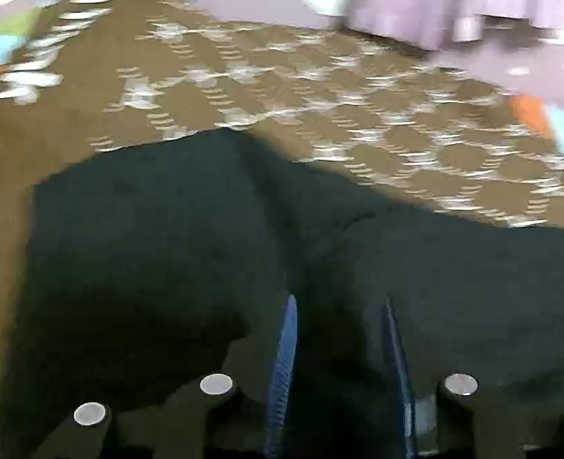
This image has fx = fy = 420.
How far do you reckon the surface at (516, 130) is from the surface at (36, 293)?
I get 21.9 inches.
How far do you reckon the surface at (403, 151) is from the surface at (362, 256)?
I get 11.8 inches.
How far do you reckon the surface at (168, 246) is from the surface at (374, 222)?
I get 4.1 inches.
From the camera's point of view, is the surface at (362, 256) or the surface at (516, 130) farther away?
I'd go with the surface at (516, 130).
